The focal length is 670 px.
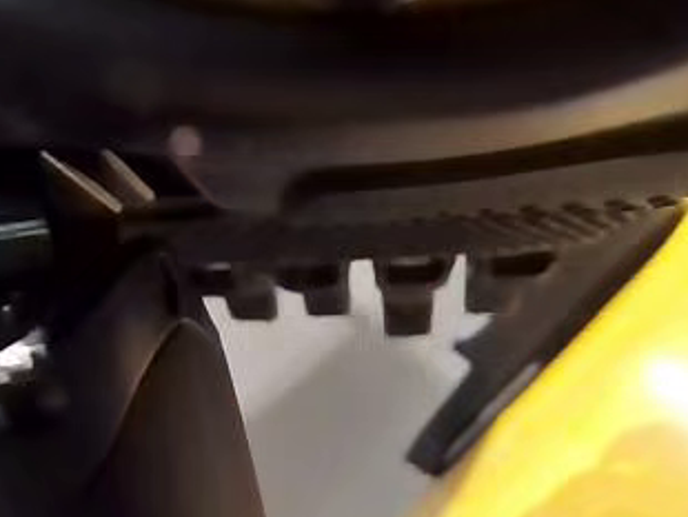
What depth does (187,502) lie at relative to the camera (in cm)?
6.0

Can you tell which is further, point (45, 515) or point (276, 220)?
point (276, 220)

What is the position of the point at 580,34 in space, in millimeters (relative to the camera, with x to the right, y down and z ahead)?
(18, -16, 55)

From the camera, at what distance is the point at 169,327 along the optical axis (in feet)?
0.208

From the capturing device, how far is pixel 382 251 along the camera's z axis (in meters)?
0.077

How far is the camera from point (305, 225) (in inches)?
2.70

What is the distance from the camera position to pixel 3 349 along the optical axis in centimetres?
5.0

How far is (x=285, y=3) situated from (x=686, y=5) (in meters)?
0.030

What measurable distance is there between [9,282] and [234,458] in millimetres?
32

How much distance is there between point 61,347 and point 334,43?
3.1cm

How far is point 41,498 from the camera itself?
0.152 ft

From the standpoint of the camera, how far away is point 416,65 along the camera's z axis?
0.177ft

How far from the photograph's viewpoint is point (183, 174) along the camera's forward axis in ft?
0.195

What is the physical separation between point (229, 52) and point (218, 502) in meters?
0.043

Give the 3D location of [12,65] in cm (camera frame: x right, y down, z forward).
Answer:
(-2.5, -1.4, 5.1)

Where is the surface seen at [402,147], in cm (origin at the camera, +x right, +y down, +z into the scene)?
(0.5, -0.9, 5.7)

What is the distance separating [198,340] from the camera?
0.070 m
